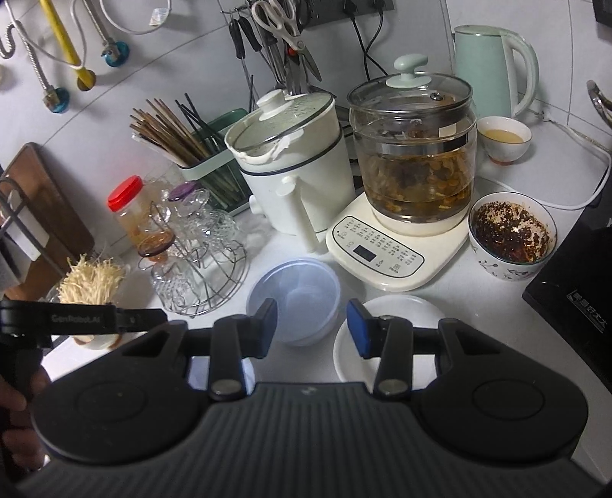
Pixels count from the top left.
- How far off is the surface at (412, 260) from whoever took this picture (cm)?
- 33 centimeters
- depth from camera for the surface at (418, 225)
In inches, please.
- 13 inches
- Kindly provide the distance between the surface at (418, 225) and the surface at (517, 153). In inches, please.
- 11 inches
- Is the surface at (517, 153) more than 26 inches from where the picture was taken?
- no
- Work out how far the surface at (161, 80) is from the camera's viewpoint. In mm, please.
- 450 millimeters
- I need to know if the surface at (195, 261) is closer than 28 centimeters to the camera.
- no
